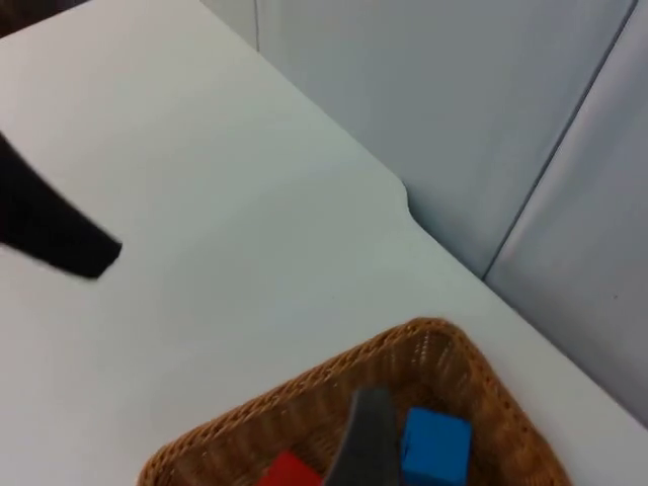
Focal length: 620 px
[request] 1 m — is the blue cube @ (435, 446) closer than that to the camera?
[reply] yes
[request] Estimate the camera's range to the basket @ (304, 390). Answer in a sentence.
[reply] The photo places the basket @ (304, 390) at a depth of 0.495 m.
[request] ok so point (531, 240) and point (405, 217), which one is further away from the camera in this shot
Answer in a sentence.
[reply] As for point (531, 240) and point (405, 217), the farther away is point (405, 217).
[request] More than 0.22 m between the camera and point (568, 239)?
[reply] yes
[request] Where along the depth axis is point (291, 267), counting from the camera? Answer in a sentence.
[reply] Looking through the camera, point (291, 267) is about 0.630 m away.
